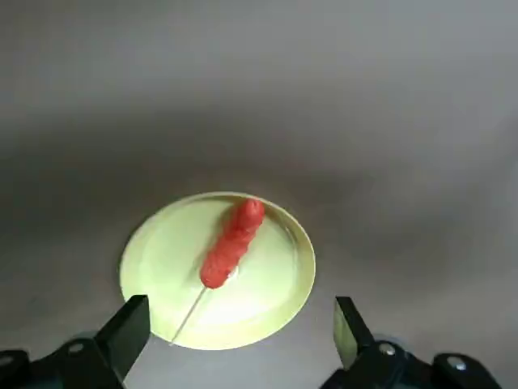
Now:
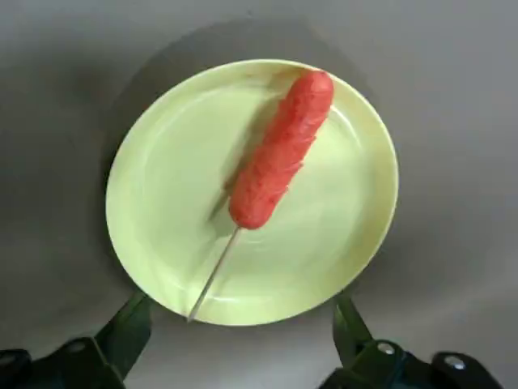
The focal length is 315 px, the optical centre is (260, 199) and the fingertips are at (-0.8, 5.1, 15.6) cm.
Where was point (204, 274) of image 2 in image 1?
[183, 314]
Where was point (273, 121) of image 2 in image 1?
[229, 224]
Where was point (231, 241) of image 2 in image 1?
[201, 295]
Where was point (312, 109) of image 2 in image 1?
[248, 223]
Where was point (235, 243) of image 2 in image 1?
[205, 294]
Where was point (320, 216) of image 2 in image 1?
[267, 276]
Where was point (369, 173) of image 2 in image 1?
[298, 252]
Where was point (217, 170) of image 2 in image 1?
[194, 249]
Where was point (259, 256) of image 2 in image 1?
[222, 302]
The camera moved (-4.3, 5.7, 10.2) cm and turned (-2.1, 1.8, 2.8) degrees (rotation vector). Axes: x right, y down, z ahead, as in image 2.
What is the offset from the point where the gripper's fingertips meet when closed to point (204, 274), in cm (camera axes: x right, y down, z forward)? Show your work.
Same point in image 1: (183, 314)
Lens distortion: small
Corrected for the turn = (183, 314) rotated by (2.1, -1.8, -2.8) degrees = (179, 306)
Parallax in y = 306 − 274 = 32 px
Pixels from centre = 306 − 199 = 107 px
Depth = (focal length × move down − pixels from centre × move ahead) / parallax = (315 × 5.7 − 107 × 10.2) / 32 = (1795.5 − 1091.4) / 32 = 704.1 / 32 = 22.0 cm
Right of the camera = (x − centre x) × depth / focal length = (204 − 260) × 22.0 / 315 = -3.9 cm
Down from the camera = (y − centre y) × depth / focal length = (274 − 199) × 22.0 / 315 = 5.2 cm
From the fingertips = (right, down, depth) − fingertips = (-3.9, 5.2, 22.0) − (-0.8, 5.1, 15.6) = (-3.1, 0.1, 6.4) cm
Between the fingers? no
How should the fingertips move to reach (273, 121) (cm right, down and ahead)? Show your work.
Same point in image 1: (229, 224)
Lens distortion: small
Corrected for the turn = (229, 224) rotated by (2.1, -1.8, -2.8) degrees = (220, 214)
Parallax in y = 214 − 121 = 93 px
Pixels from centre = 214 − 199 = 15 px
Depth = (focal length × move down − pixels from centre × move ahead) / parallax = (315 × 5.7 − 15 × 10.2) / 93 = (1795.5 − 153) / 93 = 1642.5 / 93 = 17.7 cm
Right of the camera = (x − centre x) × depth / focal length = (273 − 260) × 17.7 / 315 = 0.7 cm
Down from the camera = (y − centre y) × depth / focal length = (121 − 199) × 17.7 / 315 = -4.4 cm
From the fingertips = (right, down, depth) − fingertips = (0.7, -4.4, 17.7) − (-0.8, 5.1, 15.6) = (1.5, -9.5, 2.1) cm
Between the fingers? no
